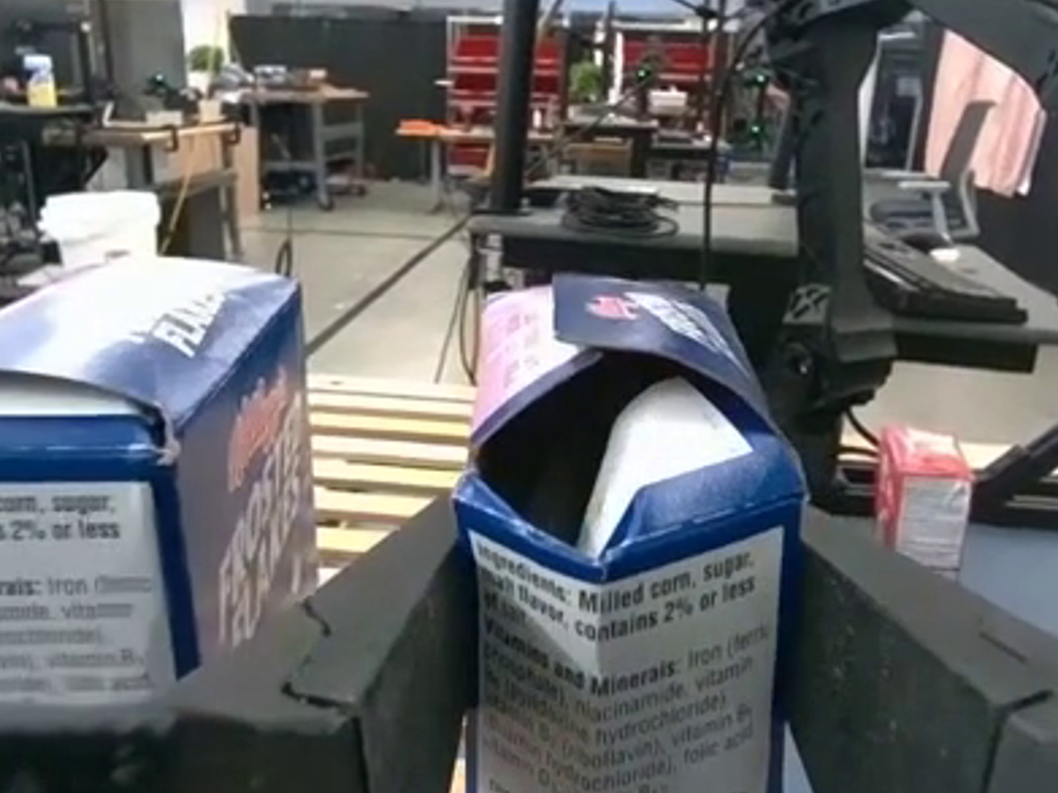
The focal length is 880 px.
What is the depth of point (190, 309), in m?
0.119
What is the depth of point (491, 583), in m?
0.090
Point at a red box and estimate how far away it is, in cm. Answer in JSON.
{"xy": [924, 480], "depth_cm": 50.5}
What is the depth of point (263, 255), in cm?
508.3
